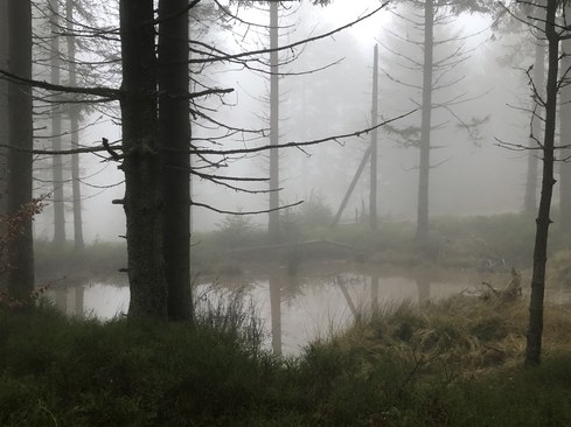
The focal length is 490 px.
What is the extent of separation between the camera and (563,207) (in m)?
16.2

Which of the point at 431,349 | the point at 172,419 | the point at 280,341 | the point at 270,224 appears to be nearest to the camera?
the point at 172,419

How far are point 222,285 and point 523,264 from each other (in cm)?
902

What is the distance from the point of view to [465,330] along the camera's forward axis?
745cm

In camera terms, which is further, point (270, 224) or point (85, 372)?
point (270, 224)

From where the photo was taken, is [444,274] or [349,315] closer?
[349,315]

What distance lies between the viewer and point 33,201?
228 inches

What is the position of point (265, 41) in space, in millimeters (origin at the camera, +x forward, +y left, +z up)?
(24222, 999, 8590)

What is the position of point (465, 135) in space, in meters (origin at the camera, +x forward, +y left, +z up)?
(40.02, -14.40, 6.25)

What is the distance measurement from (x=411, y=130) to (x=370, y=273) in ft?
19.6

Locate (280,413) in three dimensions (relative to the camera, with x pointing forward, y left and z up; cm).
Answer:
(369, 4, -148)

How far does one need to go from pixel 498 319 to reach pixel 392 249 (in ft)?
34.5

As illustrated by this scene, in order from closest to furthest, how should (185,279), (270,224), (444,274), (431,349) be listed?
(185,279)
(431,349)
(444,274)
(270,224)

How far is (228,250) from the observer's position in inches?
701

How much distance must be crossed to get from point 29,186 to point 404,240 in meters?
14.3

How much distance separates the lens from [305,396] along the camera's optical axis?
4.02 metres

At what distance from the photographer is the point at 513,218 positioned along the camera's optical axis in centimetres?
1884

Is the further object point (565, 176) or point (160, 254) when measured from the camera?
point (565, 176)

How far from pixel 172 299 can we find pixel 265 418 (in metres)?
2.34

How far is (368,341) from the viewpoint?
294 inches

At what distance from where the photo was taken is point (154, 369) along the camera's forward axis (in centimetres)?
369

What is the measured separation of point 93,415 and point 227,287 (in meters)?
10.3

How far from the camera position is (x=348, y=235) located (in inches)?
778
